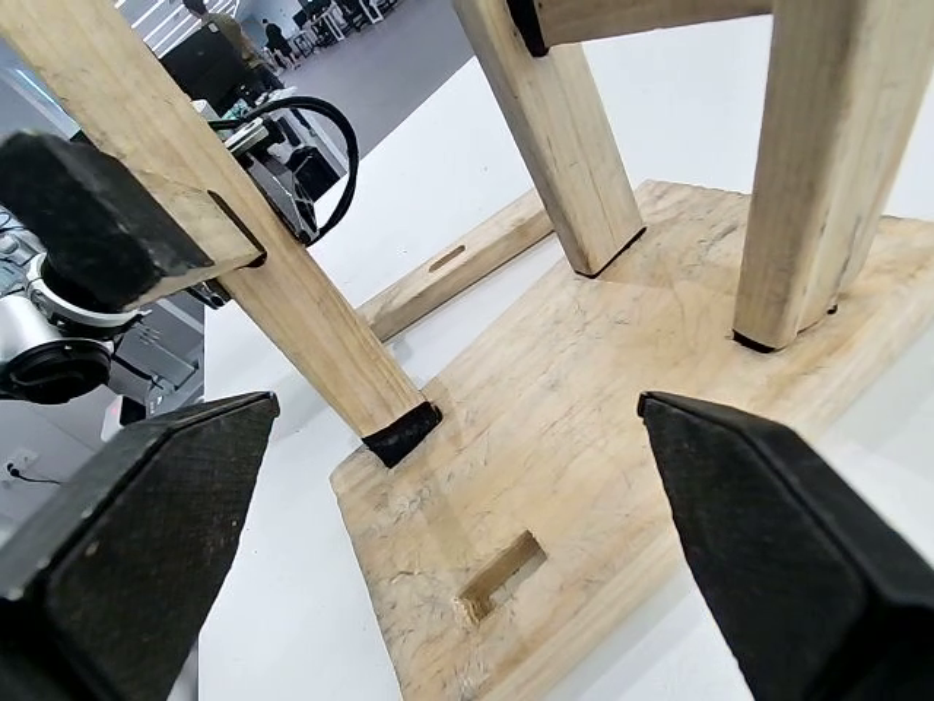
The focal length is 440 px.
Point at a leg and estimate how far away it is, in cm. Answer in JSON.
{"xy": [851, 59], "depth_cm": 8.9}
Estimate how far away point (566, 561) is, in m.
0.148
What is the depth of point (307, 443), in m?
0.327
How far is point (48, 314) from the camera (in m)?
0.287
